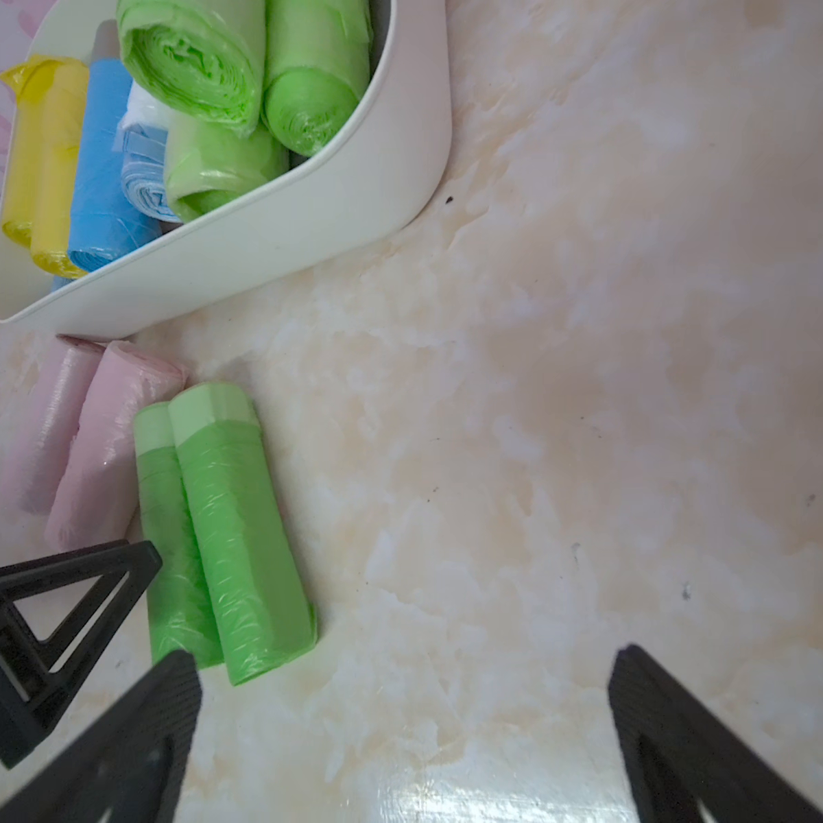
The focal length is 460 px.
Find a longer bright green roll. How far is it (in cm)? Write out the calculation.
Location: (193, 44)
Opposite edges: (127, 67), (264, 67)
Apparent size = 264 - 127 = 137 px
Actual size ≈ 5.3 cm
Depth = focal length × actual size / apparent size = 460 × 5.3 / 137 = 17.8 cm
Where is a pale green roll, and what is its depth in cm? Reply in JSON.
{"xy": [216, 164], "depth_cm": 20.8}
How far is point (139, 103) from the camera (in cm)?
24.9
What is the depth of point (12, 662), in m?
0.188
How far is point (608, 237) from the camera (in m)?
0.200
